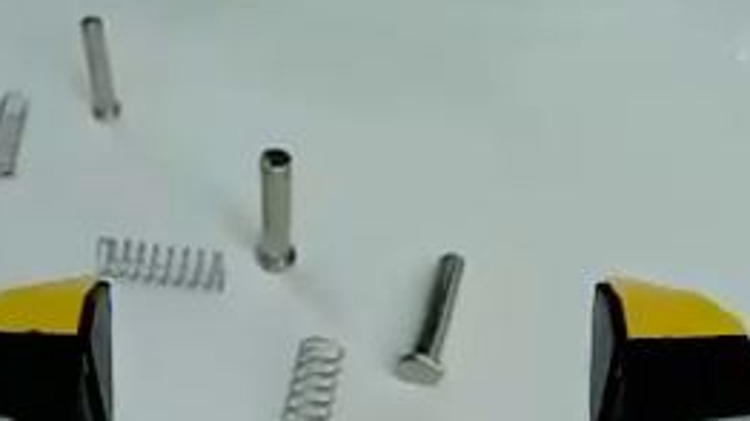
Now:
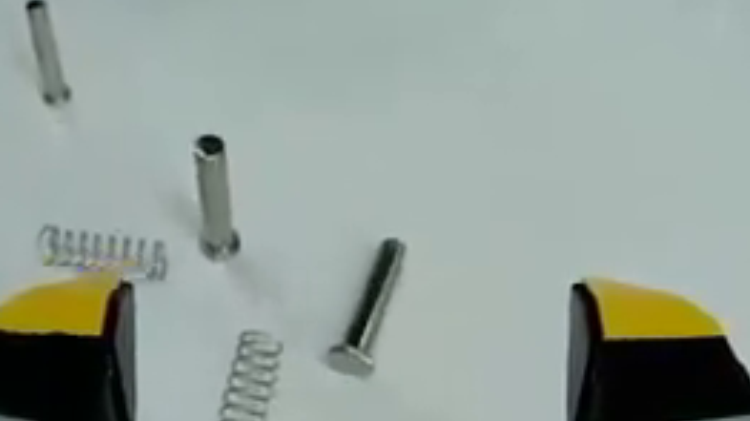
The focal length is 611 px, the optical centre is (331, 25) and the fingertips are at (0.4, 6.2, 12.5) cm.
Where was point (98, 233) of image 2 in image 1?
[156, 244]
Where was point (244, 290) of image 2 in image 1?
[304, 300]
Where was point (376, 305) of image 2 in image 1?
[442, 316]
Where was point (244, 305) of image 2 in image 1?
[304, 313]
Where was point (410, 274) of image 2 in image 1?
[466, 286]
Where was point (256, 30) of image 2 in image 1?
[304, 48]
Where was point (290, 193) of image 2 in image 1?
[348, 203]
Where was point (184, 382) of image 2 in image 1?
[244, 386]
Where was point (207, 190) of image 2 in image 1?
[270, 203]
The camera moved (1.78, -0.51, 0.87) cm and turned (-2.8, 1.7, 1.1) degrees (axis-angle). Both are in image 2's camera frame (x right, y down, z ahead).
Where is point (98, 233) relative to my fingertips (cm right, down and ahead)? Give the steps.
Same point in image 1: (156, 244)
Lens distortion: too large to triangulate
Estimated depth ≈ 23.2 cm
Right of the camera ≈ -9.7 cm
Down from the camera ≈ 8.7 cm
From the fingertips = (right, down, depth) - fingertips = (-9.7, 8.7, 23.2) - (0.4, 6.2, 12.5) = (-10.1, 2.5, 10.7) cm
Between the fingers? no
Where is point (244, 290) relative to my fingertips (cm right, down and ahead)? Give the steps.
Same point in image 1: (304, 300)
Lens distortion: too large to triangulate
Estimated depth ≈ 21.7 cm
Right of the camera ≈ -3.3 cm
Down from the camera ≈ 10.2 cm
From the fingertips = (right, down, depth) - fingertips = (-3.3, 10.2, 21.7) - (0.4, 6.2, 12.5) = (-3.7, 4.0, 9.2) cm
Between the fingers? no
